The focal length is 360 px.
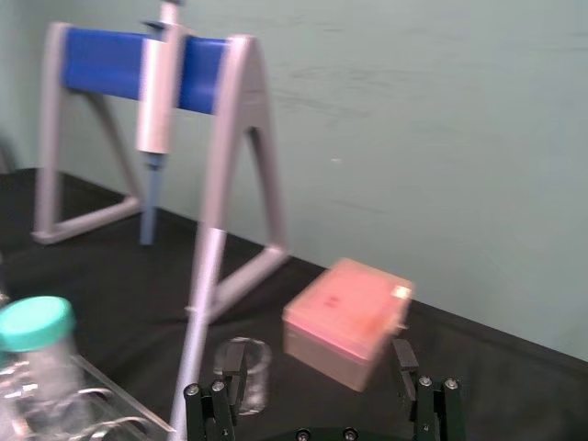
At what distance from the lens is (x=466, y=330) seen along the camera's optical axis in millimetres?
390

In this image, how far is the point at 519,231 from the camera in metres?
0.606

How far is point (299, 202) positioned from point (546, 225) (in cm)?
46.0

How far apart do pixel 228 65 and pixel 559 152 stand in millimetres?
506

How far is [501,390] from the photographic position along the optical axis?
1.063ft

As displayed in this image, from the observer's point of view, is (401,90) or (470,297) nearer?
(401,90)

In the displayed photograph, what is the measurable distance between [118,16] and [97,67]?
23.37 inches

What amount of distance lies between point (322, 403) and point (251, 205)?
2.026 feet

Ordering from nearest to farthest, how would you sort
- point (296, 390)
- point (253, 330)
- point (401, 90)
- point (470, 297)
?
point (296, 390) → point (253, 330) → point (401, 90) → point (470, 297)

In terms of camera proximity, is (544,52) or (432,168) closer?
(544,52)

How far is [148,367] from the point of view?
32.4cm

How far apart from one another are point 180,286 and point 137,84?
231 millimetres

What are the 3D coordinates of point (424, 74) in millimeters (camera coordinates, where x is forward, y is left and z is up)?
(587, -206, 248)

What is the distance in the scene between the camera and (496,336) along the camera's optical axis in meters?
0.382

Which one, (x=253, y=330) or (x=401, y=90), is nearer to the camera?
(x=253, y=330)

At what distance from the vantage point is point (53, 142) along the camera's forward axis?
0.459 meters

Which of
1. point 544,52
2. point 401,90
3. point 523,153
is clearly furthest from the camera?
point 401,90

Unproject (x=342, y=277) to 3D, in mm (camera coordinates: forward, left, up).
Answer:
(379, -47, -53)

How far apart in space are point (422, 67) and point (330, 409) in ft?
1.737

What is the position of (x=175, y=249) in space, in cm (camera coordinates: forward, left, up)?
(50.4, 17.0, -3.2)

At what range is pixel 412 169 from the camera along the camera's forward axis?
655 millimetres

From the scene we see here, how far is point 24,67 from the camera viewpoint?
115.3cm

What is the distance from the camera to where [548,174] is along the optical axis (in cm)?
55.4
